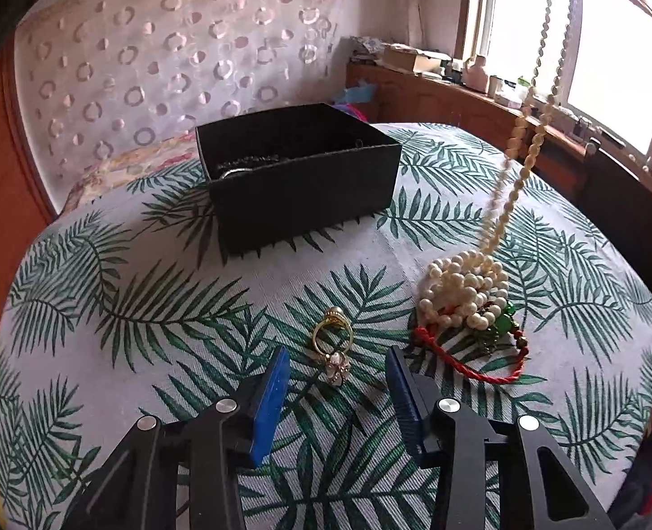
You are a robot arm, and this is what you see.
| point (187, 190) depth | 24 centimeters. |
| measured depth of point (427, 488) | 8 centimeters. |
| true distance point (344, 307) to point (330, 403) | 5 centimeters. |
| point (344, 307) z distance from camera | 15 centimeters. |
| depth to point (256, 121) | 23 centimeters. |
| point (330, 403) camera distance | 11 centimeters. |
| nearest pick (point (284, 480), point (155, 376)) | Point (284, 480). |
